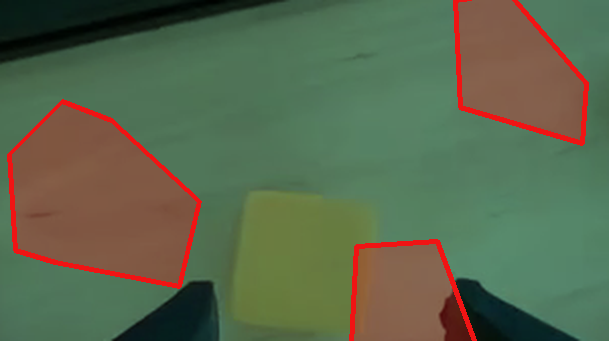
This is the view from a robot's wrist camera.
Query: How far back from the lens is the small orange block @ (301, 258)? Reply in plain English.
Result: The small orange block @ (301, 258) lies at roughly 14.8 cm from the camera.
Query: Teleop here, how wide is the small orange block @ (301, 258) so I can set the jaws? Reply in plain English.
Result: The breadth of the small orange block @ (301, 258) is about 3.1 cm.
